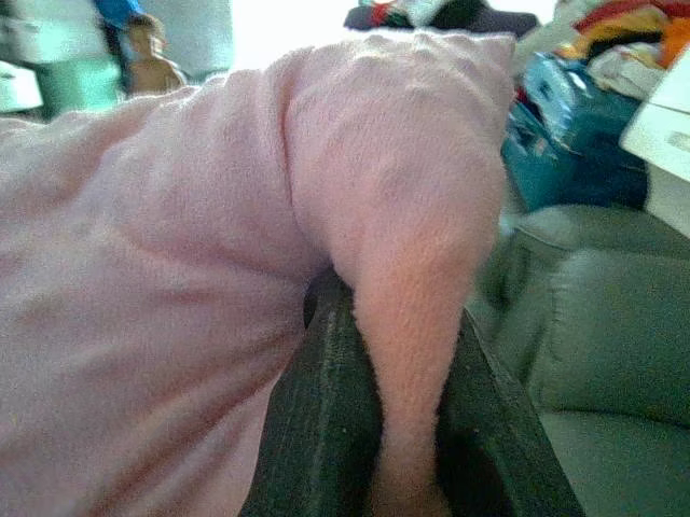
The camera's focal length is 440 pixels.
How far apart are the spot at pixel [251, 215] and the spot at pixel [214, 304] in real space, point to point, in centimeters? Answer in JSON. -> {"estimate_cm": 2.2}
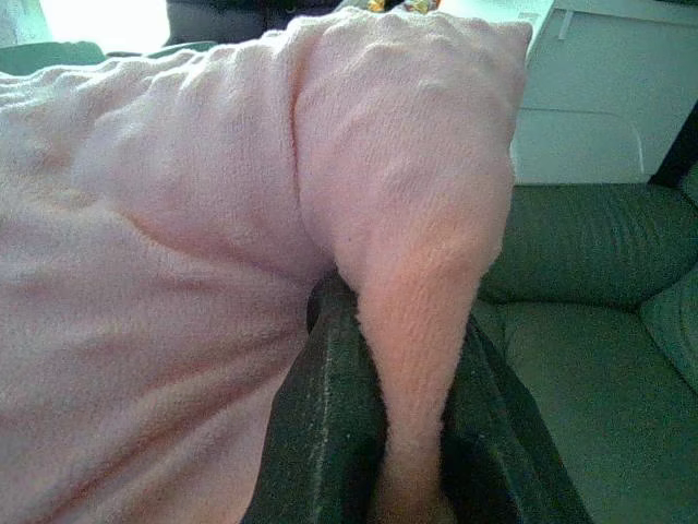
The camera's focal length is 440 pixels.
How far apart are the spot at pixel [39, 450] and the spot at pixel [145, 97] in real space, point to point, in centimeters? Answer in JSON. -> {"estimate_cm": 8.5}
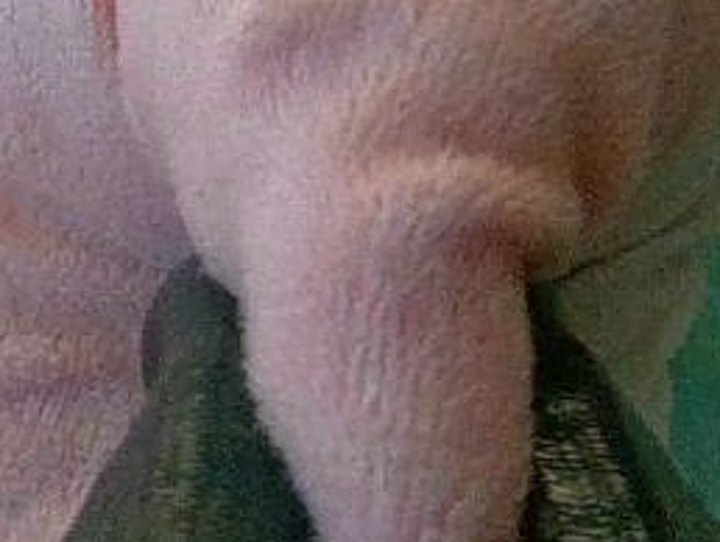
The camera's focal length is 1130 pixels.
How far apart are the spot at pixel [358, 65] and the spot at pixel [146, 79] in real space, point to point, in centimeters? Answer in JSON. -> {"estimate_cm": 2.9}
